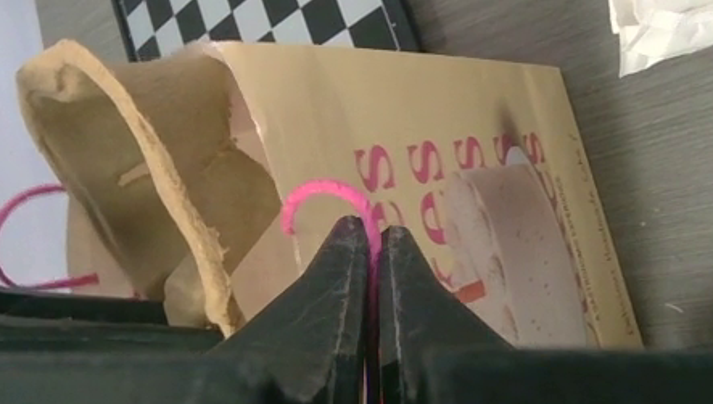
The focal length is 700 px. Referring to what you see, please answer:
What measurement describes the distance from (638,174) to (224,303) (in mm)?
283

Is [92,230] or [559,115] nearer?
[92,230]

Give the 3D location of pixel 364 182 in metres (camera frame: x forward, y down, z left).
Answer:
(0.241, -0.007, -0.003)

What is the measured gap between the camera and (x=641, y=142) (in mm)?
398

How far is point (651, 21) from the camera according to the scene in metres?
0.174

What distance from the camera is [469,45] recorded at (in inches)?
18.24

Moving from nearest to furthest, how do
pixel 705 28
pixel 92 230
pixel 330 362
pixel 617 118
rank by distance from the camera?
pixel 330 362 → pixel 705 28 → pixel 92 230 → pixel 617 118

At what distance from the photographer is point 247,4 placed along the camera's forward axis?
1.869ft

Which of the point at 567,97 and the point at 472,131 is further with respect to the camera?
the point at 567,97

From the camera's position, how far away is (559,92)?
410mm

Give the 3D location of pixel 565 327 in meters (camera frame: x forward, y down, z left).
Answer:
(0.337, 0.060, -0.102)

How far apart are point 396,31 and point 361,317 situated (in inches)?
15.92

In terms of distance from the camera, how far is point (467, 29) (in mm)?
462

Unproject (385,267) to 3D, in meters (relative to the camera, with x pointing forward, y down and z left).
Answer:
(0.117, 0.011, -0.005)

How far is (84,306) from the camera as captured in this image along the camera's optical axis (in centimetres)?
25.1

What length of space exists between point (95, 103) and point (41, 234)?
0.723m

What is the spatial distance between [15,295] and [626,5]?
216mm

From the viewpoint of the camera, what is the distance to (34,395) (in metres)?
0.034

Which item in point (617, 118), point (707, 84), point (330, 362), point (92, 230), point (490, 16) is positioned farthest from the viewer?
point (490, 16)

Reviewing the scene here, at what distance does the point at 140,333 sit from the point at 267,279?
5.0 centimetres

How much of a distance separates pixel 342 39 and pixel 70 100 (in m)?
0.314

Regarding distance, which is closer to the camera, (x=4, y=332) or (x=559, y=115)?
(x=4, y=332)

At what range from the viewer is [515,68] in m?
0.365
